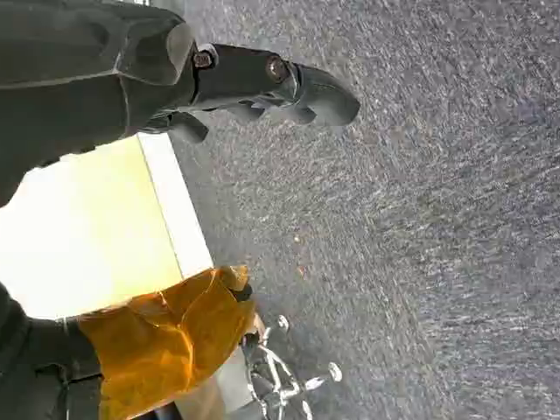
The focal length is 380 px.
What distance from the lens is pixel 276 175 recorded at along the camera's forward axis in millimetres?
971

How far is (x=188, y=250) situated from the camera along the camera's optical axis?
1.452m

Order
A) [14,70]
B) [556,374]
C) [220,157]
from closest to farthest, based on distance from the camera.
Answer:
1. [14,70]
2. [556,374]
3. [220,157]

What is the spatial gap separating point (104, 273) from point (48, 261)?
0.613 ft

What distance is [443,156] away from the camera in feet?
1.980

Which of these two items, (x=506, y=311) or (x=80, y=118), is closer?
(x=80, y=118)

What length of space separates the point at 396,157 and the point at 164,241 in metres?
1.044

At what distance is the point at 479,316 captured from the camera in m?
0.617

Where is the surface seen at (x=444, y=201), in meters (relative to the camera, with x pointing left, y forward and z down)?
(-0.261, 0.621, -0.013)

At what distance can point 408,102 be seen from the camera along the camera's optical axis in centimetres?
63.1

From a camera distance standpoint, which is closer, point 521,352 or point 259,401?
point 521,352

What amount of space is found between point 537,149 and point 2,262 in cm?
140.4

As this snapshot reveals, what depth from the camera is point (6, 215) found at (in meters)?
1.187

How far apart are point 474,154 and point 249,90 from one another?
0.396 meters

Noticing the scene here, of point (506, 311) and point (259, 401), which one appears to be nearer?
point (506, 311)

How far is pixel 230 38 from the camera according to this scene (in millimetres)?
1009

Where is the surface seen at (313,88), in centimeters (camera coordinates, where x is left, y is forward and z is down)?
(-3.0, 35.1, -11.1)

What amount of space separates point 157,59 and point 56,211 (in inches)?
49.55

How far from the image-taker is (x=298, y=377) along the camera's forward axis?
1086 millimetres

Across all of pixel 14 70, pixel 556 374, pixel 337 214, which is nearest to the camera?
pixel 14 70

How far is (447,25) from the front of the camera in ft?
1.825

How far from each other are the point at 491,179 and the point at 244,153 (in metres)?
0.666

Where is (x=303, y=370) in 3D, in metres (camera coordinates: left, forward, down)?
(-0.064, 1.069, 0.457)
